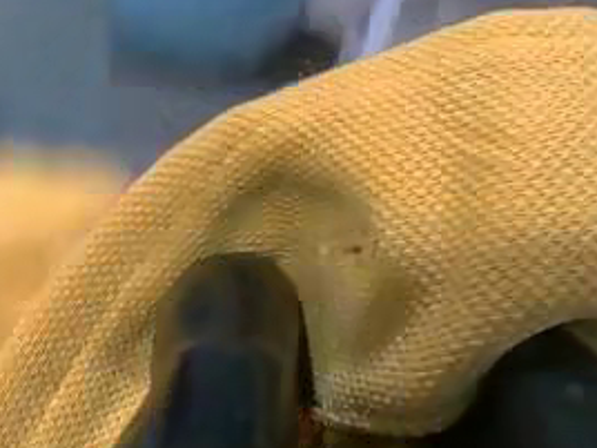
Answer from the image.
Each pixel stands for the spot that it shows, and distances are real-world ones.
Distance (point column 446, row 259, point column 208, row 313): 2.1 cm.
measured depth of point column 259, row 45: 73.1 cm.
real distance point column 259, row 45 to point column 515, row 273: 67.8 cm.
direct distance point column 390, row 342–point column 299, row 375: 0.9 cm.
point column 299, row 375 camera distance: 7.8 cm.
